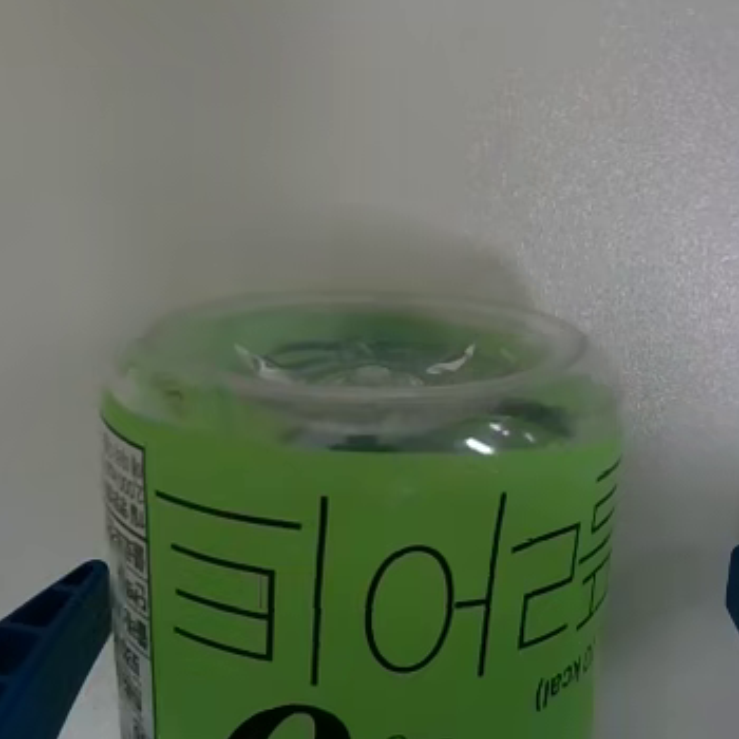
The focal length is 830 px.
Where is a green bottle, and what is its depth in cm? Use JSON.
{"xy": [357, 621], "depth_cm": 7.9}
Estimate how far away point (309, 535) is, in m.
0.077
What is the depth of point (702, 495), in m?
0.137
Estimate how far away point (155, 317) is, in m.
0.137
